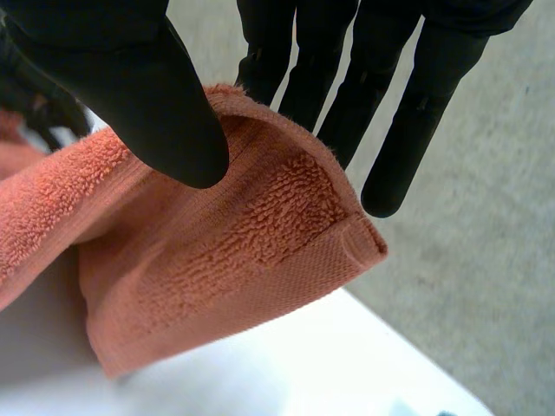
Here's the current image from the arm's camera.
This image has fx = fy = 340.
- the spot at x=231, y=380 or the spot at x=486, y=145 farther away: the spot at x=486, y=145
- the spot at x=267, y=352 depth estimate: 15.5 inches
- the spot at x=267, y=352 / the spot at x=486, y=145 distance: 17.9 inches
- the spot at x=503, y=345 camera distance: 22.4 inches
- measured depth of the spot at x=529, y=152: 20.2 inches
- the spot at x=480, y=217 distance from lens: 21.9 inches
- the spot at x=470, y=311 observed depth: 23.0 inches
